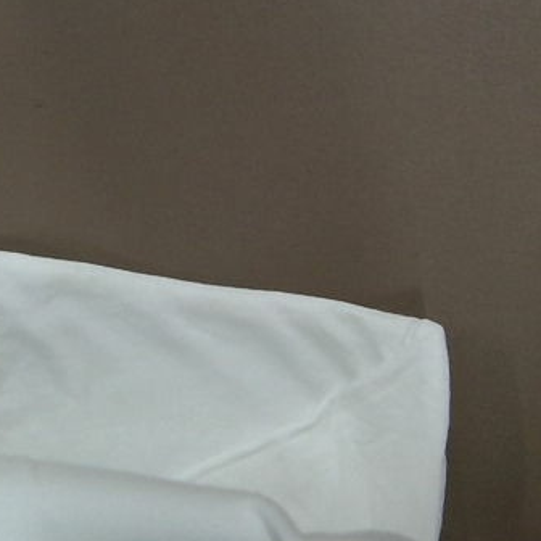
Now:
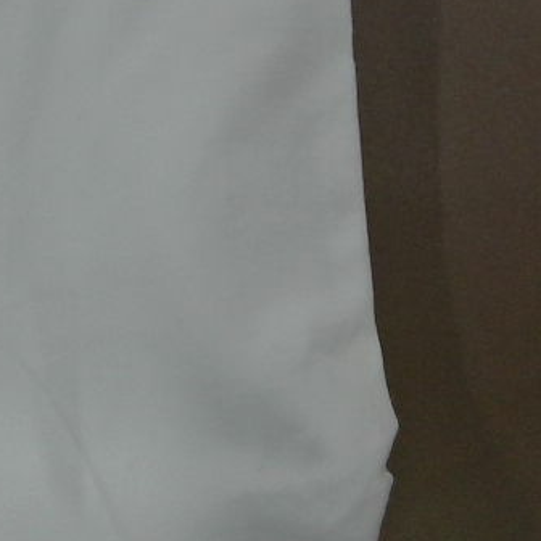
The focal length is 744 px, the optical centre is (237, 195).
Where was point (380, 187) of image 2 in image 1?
out of view
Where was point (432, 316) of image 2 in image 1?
out of view
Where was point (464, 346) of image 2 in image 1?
out of view
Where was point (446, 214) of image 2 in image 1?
out of view
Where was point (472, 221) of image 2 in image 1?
out of view
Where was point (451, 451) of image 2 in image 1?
out of view
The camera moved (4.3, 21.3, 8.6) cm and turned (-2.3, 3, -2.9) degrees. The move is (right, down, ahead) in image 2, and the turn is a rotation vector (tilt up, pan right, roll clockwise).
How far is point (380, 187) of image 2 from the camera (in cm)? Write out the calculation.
In image 1: out of view, so can't triangulate
Depth by eye ≈ 19.0 cm
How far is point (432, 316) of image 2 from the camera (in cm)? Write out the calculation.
In image 1: out of view, so can't triangulate
Depth by eye ≈ 18.9 cm
